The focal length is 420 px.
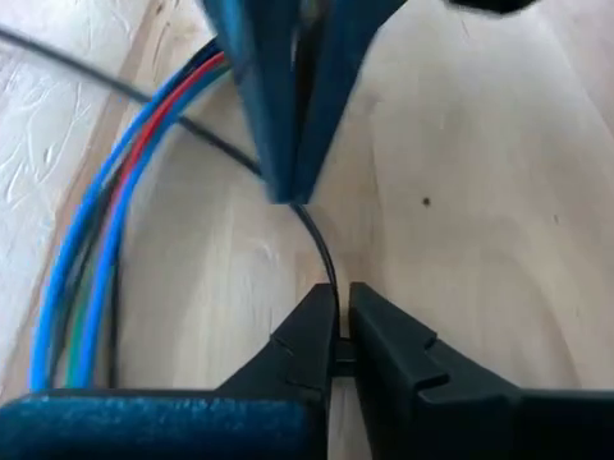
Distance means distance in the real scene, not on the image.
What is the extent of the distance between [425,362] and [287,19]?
0.261 feet

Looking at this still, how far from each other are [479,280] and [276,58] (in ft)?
0.258

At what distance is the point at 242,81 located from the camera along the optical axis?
0.101 m

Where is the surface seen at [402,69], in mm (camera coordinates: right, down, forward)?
(37, -62, 161)

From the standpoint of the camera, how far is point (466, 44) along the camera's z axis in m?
0.171

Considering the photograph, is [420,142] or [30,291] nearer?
[30,291]

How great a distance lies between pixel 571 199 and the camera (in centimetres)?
13.0

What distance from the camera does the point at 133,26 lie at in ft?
0.564

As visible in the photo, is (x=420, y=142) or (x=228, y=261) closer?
(x=228, y=261)

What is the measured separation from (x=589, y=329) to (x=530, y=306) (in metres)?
0.015

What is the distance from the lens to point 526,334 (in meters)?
0.106

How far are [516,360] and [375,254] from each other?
1.72 inches

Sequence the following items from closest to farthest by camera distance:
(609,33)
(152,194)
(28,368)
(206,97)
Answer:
(28,368) → (152,194) → (206,97) → (609,33)

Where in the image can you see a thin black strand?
[319,243]

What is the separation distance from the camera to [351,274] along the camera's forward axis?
0.114 m

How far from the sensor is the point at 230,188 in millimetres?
129

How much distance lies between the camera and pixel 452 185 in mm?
132

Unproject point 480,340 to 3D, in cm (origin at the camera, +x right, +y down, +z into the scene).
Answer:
(4.4, 2.8, 10.5)
